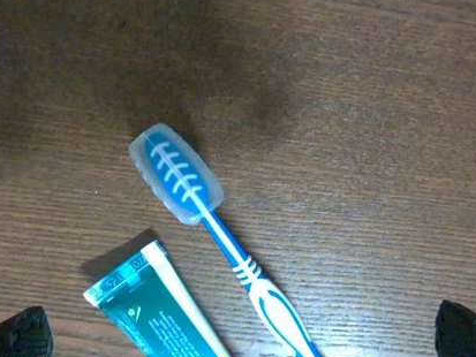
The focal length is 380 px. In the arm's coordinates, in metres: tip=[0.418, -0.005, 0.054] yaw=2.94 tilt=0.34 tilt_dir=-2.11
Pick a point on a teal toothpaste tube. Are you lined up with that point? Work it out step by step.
Teal toothpaste tube: at (142, 296)
Spot straight below the gripper: (212, 259)
Error right in the picture ~ -0.028 m
Error up in the picture ~ -0.012 m
Picture right, in the arm's axes = (cos(yaw), sin(yaw)) = (cos(2.94), sin(2.94)) = (-0.980, 0.200)
Picture up, in the arm's axes = (-sin(yaw), cos(yaw)) = (-0.200, -0.980)
Move = error right * picture right + error up * picture up = -0.028 * (-0.980, 0.200) + (-0.012) * (-0.200, -0.980) = (0.030, 0.006) m
Goal = tip + move = (0.418, -0.005) + (0.030, 0.006) = (0.448, 0.001) m
Length of the move = sqrt(0.030**2 + 0.006**2) = 0.031 m
Lined up (within 0.02 m)? 0.031 >= 0.02, so no
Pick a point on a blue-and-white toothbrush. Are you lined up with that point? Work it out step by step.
Blue-and-white toothbrush: at (175, 171)
Spot straight below the gripper: (212, 259)
Error right in the picture ~ -0.014 m
Error up in the picture ~ 0.038 m
Picture right, in the arm's axes = (cos(yaw), sin(yaw)) = (cos(2.94), sin(2.94)) = (-0.980, 0.200)
Picture up, in the arm's axes = (-sin(yaw), cos(yaw)) = (-0.200, -0.980)
Move = error right * picture right + error up * picture up = -0.014 * (-0.980, 0.200) + 0.038 * (-0.200, -0.980) = (0.006, -0.040) m
Goal = tip + move = (0.418, -0.005) + (0.006, -0.040) = (0.424, -0.045) m
Length of the move = sqrt(0.006**2 + (-0.040)**2) = 0.040 m
Lined up (within 0.02 m)? 0.040 >= 0.02, so no
